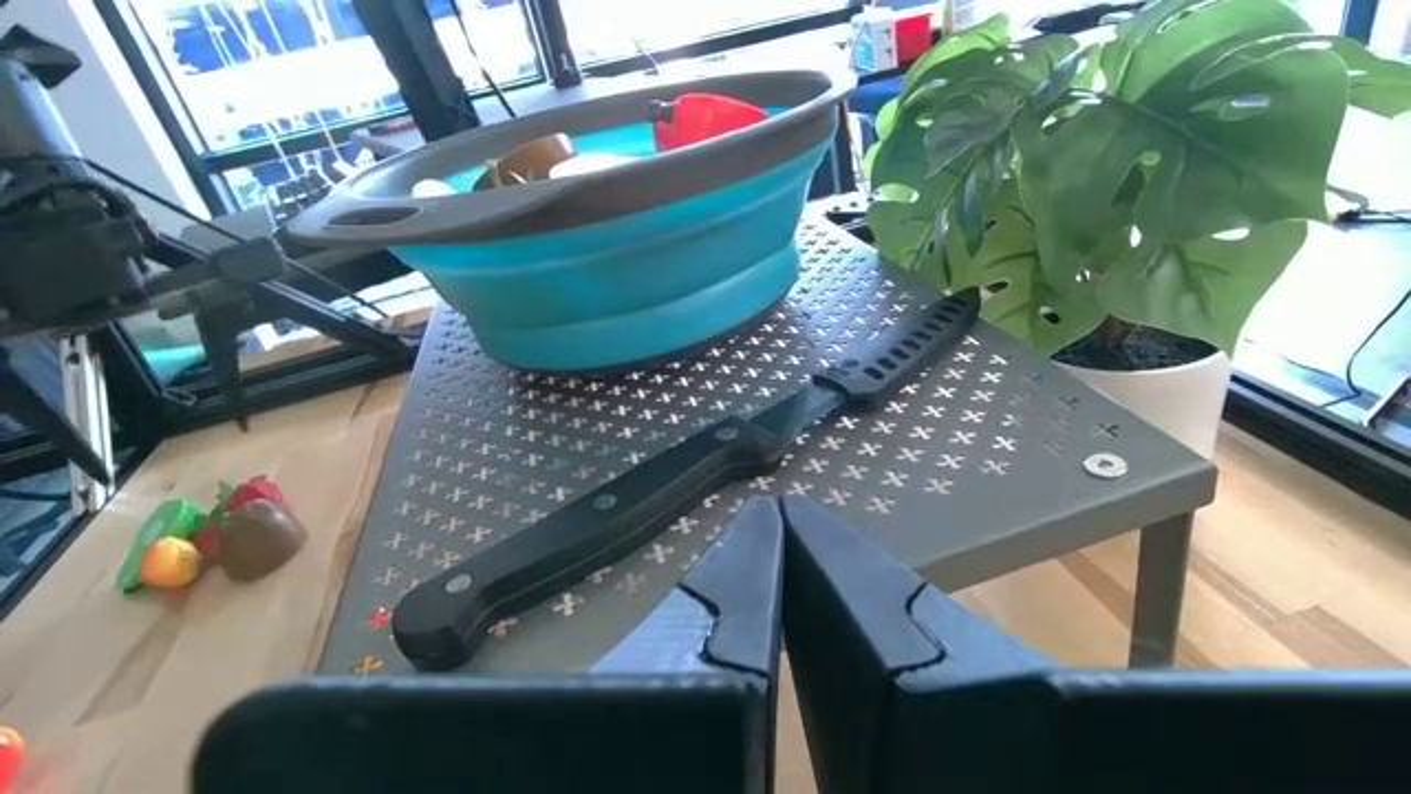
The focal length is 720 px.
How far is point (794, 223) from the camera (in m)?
0.266
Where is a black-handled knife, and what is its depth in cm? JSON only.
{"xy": [620, 514], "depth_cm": 17.8}
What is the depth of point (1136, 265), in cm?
23.4
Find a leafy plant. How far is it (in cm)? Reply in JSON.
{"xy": [1099, 173], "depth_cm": 23.2}
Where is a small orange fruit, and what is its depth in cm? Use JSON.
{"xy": [173, 559], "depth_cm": 43.3}
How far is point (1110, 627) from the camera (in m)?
0.294
